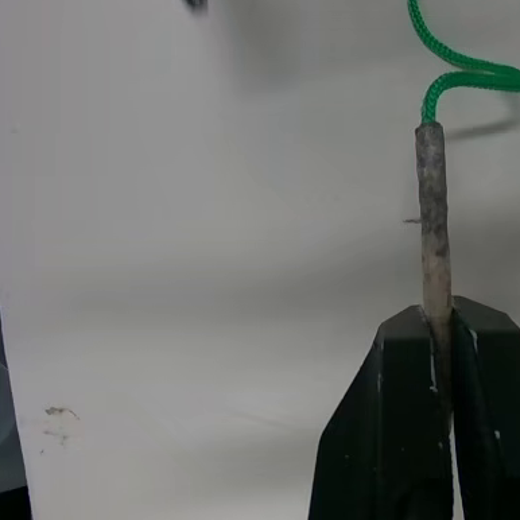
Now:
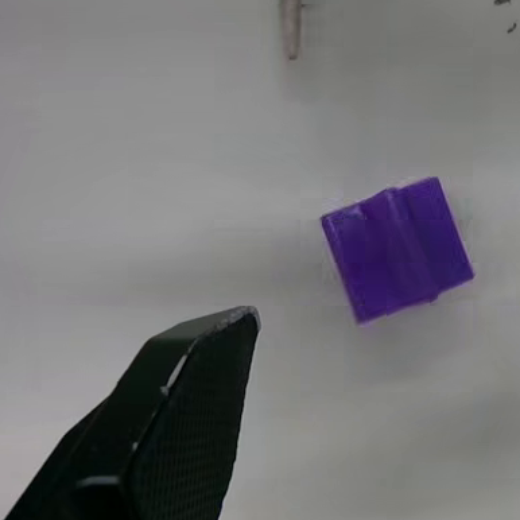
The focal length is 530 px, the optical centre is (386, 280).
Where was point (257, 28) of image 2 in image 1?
[366, 260]
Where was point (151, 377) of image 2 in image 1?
on the gripper
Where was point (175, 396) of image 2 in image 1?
on the gripper
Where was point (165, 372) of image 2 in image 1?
on the gripper
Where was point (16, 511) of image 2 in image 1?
on the gripper
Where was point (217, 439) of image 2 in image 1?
on the gripper
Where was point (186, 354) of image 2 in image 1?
on the gripper
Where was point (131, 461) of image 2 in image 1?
on the gripper
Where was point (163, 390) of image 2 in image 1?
on the gripper
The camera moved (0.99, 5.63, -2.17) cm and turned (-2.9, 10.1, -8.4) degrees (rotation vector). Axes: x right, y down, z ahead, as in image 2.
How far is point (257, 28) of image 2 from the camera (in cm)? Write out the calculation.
Same point in image 1: (366, 260)
Lens distortion: small
With the camera's turn undone = (366, 260) rotated by (2.9, -10.1, 8.4) degrees = (276, 223)
Disparity in y = 223 - 28 = 195 px
Pixels from centre = 223 - 280 = -57 px
Depth = (focal length · move down - pixels from centre · move ahead) / disparity = (530 · 5.63 - (-57) · (-2.17)) / 195 = (2983.9 - 123.69) / 195 = 2860.21 / 195 = 14.7 cm
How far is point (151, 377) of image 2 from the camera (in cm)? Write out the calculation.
Same point in image 1: it moves with the camera, so can't triangulate
Depth ≈ 6.7 cm
